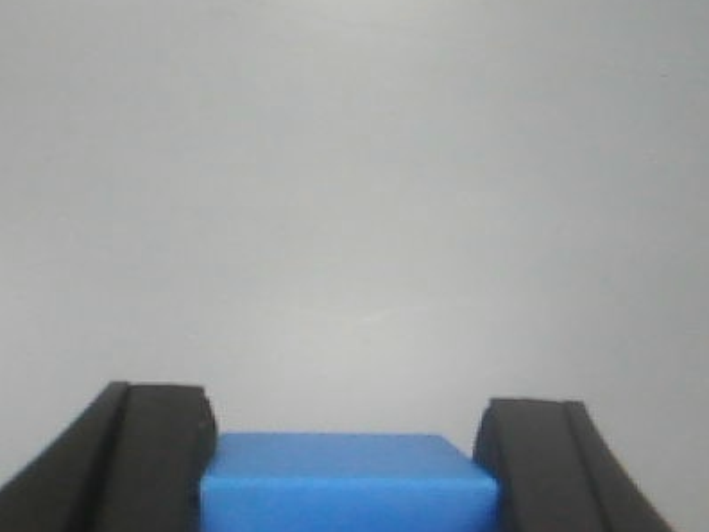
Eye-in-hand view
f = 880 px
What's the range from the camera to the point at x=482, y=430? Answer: 0.108m
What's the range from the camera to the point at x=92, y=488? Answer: 0.088m
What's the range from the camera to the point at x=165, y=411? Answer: 0.103m
